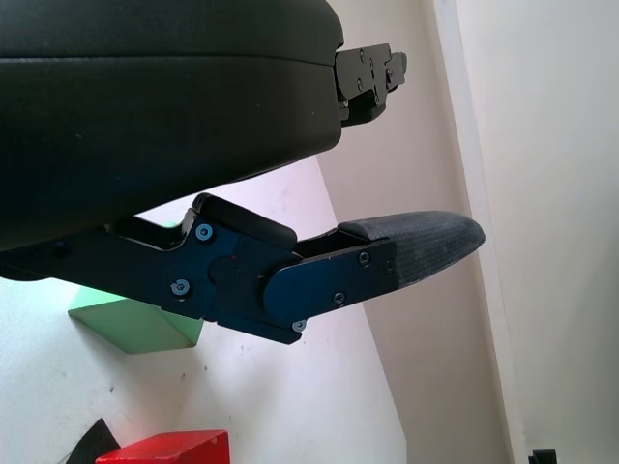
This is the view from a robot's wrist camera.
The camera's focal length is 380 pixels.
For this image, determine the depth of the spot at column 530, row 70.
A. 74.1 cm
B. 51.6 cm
B. 51.6 cm

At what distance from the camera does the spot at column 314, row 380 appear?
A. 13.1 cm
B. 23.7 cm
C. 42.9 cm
C. 42.9 cm

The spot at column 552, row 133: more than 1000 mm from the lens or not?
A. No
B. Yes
A. No

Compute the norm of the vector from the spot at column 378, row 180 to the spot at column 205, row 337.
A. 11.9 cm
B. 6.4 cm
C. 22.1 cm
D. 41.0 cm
D. 41.0 cm

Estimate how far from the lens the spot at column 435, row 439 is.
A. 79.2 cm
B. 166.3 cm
A. 79.2 cm

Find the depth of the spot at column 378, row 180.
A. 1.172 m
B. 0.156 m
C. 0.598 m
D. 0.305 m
C. 0.598 m

